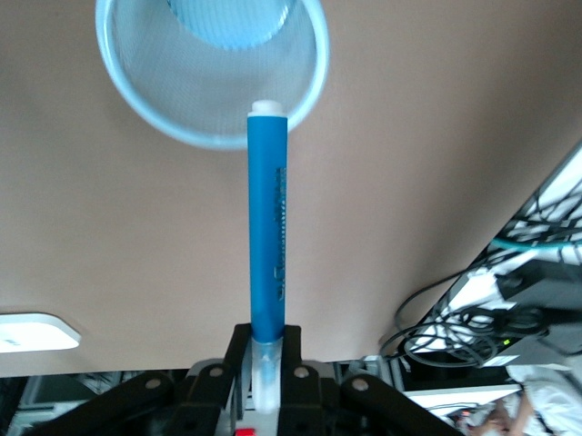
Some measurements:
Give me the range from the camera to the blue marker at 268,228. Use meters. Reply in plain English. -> 0.132 m.
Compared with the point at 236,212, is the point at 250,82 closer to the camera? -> yes
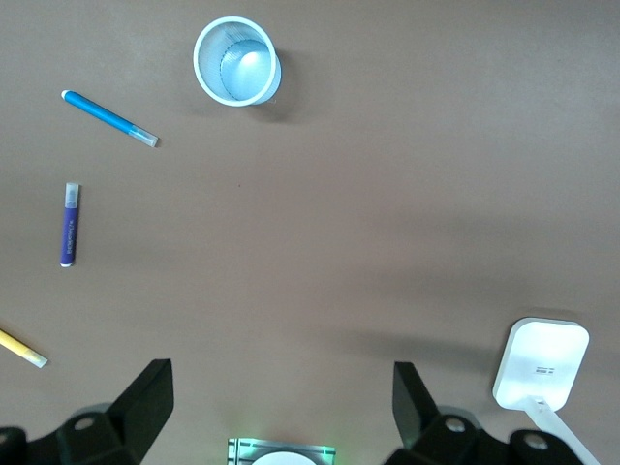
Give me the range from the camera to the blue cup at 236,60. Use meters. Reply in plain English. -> 0.472 m.
